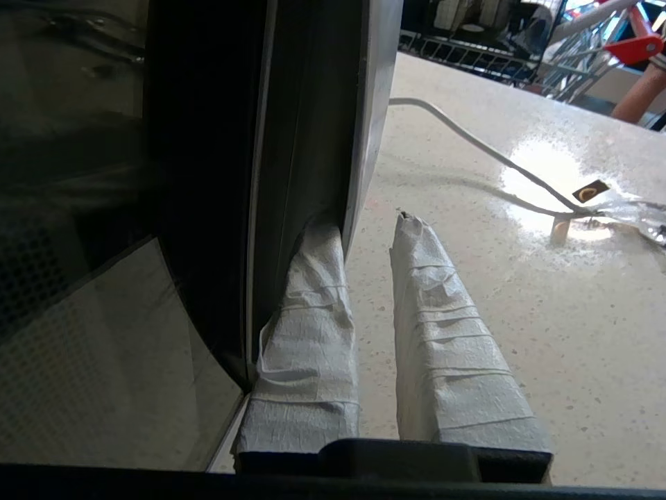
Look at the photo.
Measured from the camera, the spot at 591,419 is 11.0 inches away.
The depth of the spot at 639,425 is 11.2 inches.
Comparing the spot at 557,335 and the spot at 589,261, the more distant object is the spot at 589,261.
